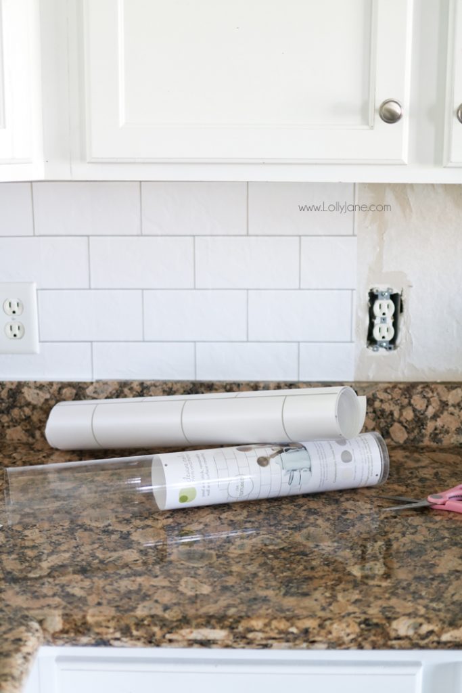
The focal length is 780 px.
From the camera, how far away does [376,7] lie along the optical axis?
3.53 feet

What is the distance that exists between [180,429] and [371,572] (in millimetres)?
454

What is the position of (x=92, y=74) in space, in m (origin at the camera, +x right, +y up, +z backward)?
(-0.20, 0.39, -1.11)

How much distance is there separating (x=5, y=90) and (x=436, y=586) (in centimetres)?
88

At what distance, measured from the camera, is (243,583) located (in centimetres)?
96

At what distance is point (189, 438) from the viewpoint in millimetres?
1338

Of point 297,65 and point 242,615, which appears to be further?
point 297,65

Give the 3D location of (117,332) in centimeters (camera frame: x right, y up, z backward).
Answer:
(-22, 3, -153)

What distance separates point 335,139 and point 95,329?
2.13ft

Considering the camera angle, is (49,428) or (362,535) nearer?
(362,535)

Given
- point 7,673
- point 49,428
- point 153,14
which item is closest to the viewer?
point 7,673

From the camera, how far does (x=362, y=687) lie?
3.03 feet

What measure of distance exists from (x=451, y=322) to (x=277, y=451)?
1.64ft

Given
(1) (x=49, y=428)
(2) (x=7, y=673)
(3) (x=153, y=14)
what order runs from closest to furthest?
(2) (x=7, y=673), (3) (x=153, y=14), (1) (x=49, y=428)

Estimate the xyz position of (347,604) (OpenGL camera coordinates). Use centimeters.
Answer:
(14, -30, -91)

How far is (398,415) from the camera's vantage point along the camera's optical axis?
1.50 m

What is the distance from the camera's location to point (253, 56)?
1.09 metres

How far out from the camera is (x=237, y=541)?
3.58 ft

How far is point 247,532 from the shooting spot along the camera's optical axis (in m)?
1.12

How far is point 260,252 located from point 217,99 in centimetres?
43

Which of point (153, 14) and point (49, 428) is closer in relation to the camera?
point (153, 14)

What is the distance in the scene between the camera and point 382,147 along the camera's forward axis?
1.11 m

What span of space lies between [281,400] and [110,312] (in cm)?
43
